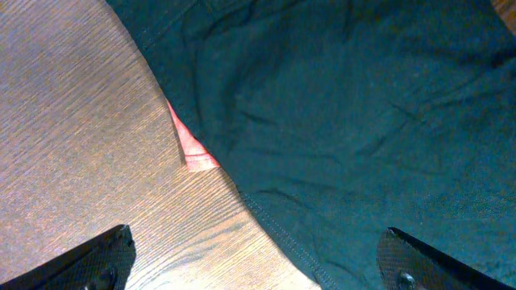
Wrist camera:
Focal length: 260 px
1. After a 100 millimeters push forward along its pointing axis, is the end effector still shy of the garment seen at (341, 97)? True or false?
True.
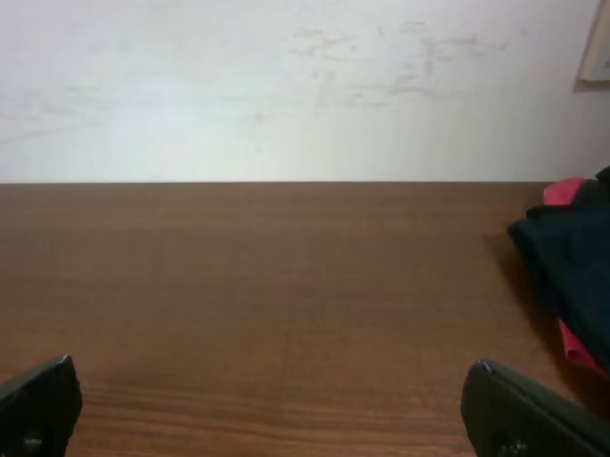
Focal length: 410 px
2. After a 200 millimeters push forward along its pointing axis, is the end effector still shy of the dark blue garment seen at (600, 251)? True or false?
True.
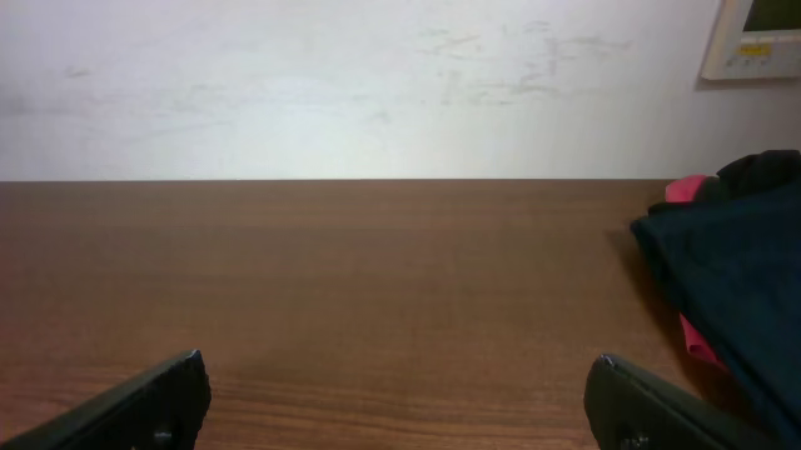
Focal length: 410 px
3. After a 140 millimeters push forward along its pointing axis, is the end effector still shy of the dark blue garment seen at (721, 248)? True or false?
True.
